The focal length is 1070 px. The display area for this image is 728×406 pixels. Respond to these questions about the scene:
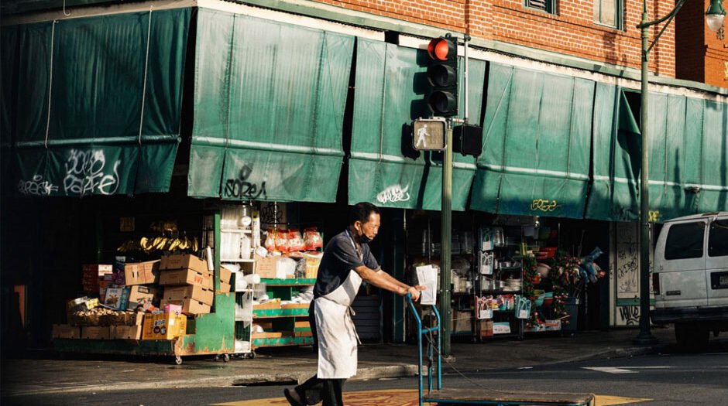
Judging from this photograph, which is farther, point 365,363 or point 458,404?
point 365,363

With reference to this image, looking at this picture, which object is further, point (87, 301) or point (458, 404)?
point (87, 301)

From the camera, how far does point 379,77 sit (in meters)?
17.0

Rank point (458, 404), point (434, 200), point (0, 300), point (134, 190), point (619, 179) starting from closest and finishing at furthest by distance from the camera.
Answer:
point (0, 300) < point (458, 404) < point (134, 190) < point (434, 200) < point (619, 179)

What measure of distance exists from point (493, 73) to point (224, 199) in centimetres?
590

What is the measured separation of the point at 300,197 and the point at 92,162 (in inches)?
118

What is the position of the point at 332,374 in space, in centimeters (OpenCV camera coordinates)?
(-25, 135, 844)

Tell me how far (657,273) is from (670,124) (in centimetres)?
549

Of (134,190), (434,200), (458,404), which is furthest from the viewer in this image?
(434,200)

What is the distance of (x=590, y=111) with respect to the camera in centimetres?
2094

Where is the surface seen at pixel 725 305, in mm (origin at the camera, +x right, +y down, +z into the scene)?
(5695, 1611, 16922)

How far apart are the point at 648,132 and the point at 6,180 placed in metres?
19.7

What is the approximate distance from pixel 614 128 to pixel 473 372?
8098 mm

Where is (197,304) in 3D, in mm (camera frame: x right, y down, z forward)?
(-2340, 1429, 15125)

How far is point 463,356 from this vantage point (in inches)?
675

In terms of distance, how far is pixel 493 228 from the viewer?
20.2 meters

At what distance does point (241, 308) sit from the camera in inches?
627

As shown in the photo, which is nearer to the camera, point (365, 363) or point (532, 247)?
point (365, 363)

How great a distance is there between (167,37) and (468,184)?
6263 mm

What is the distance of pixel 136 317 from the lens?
49.0 feet

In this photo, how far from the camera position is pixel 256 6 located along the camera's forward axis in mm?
15500

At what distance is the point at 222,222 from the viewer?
15883 mm

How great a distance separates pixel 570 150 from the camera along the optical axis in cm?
2052
